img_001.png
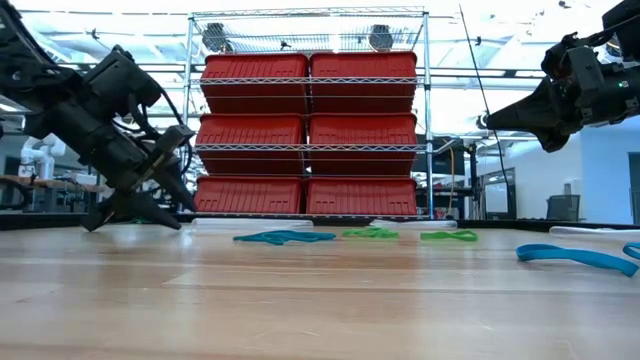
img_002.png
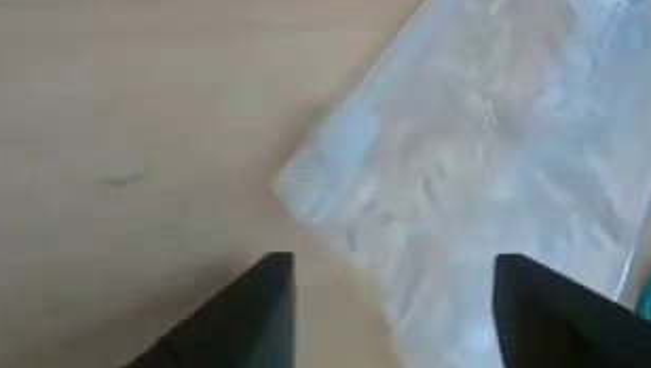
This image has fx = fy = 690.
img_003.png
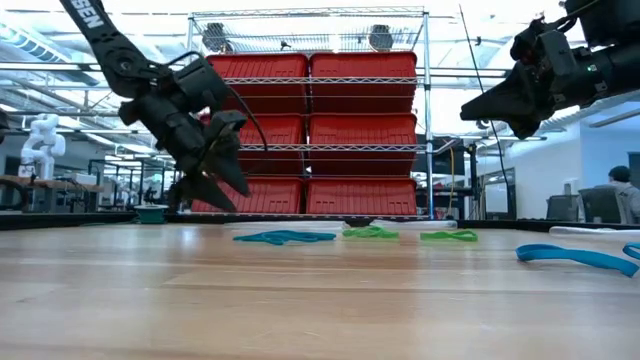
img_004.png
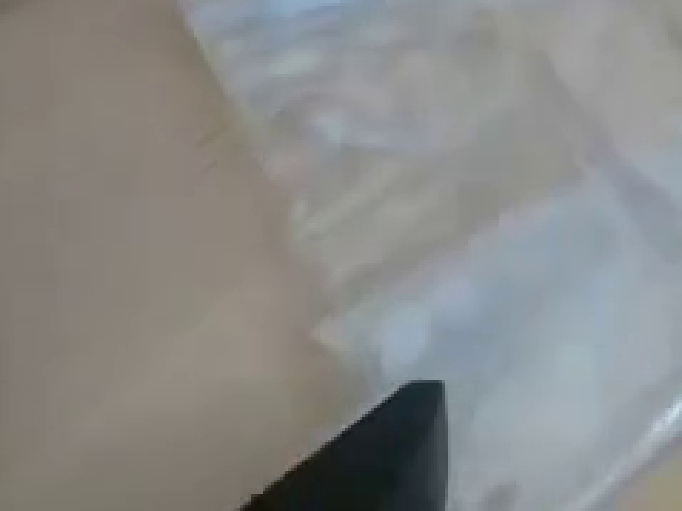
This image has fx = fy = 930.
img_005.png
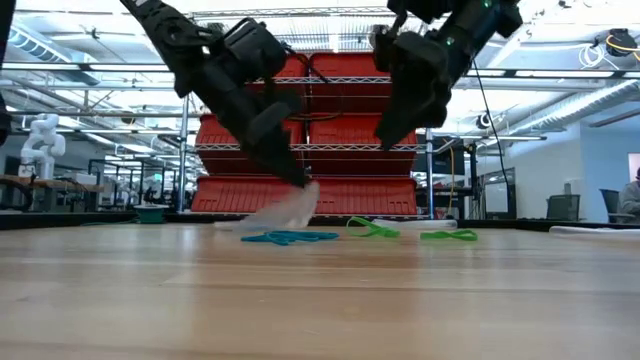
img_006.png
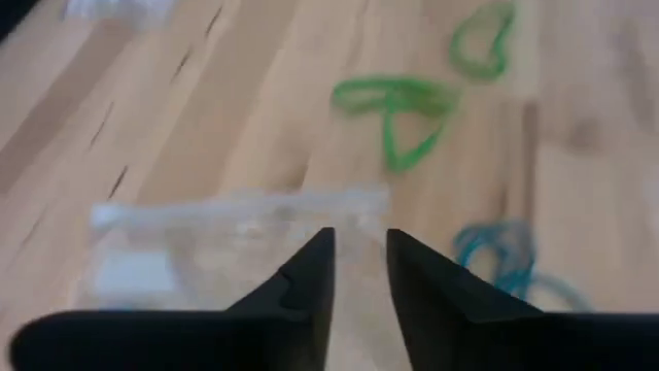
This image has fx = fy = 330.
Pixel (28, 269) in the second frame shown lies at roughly 8.3 cm from the camera.
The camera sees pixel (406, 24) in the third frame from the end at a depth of 15.2 cm.
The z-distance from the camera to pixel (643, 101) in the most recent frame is 22.0 cm.
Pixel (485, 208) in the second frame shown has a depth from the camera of 14.1 cm.
